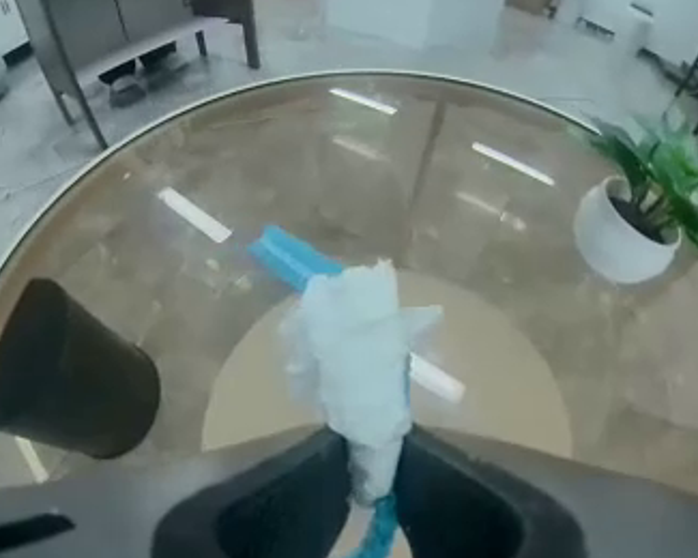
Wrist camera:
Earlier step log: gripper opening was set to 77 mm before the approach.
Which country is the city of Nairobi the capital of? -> Nairobi is the capital of Kenya.
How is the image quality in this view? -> The picture is somewhat soft and hazy, with bright light reflections on the tabletop.
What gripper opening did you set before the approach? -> 77 mm
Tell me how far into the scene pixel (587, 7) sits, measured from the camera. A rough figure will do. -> 2.4 meters.
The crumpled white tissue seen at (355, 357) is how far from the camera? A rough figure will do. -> 0.1 meters.
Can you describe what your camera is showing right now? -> My dark gripper is holding a crumpled white tissue-like item over a round glossy table, with a blue object, a dark container and a potted plant on it.
